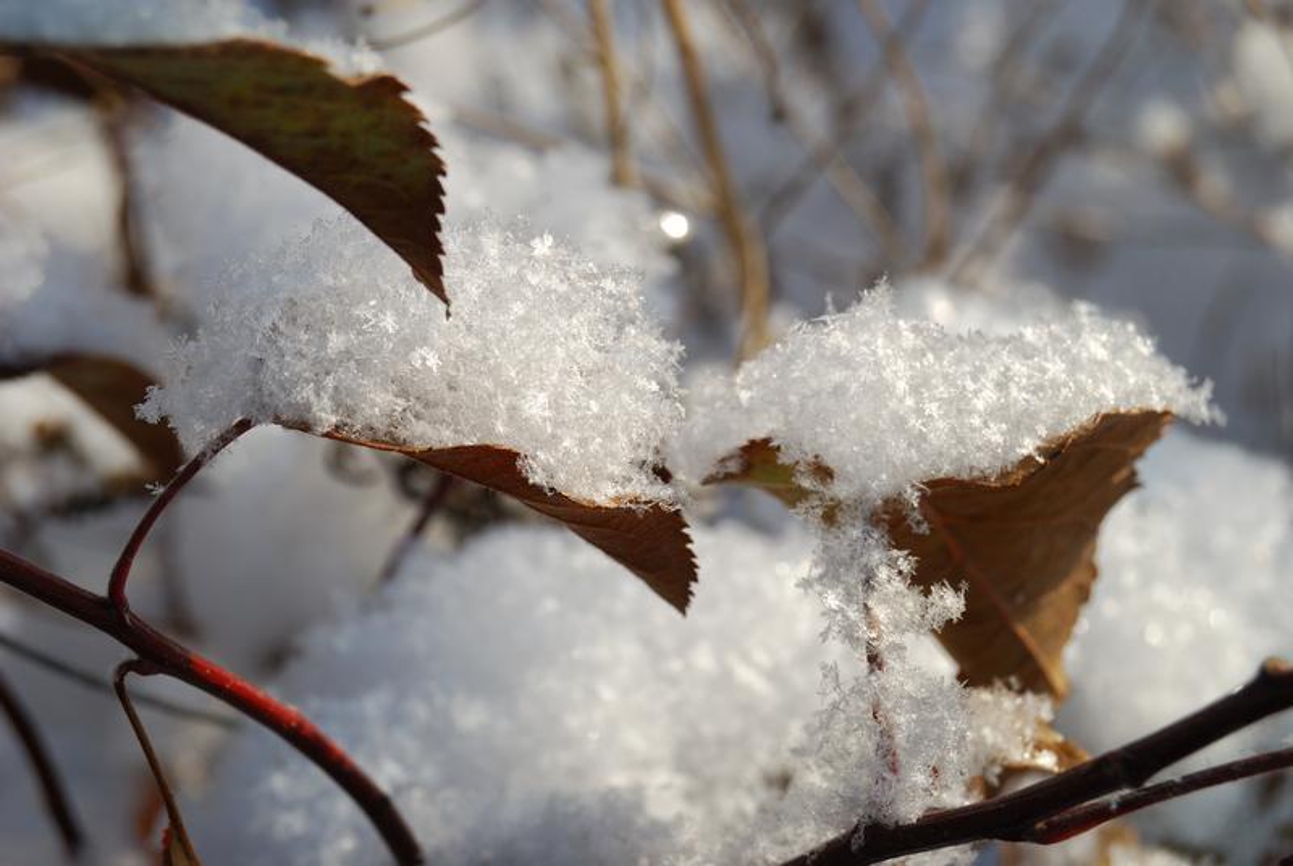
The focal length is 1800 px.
Input: Report the depth value at the dried brown leaf at x=1002, y=542.
Output: approximately 156 mm
Input: I'm trying to figure out if pixel x=411, y=647 or the leaf stem at x=157, y=512 is closer to the camera. Which?
Output: the leaf stem at x=157, y=512
Input: 200 mm — is pixel x=96, y=33 closer than that to the camera? Yes or no?
Output: yes
Input: Camera distance of pixel x=314, y=290?
Output: approximately 139 mm
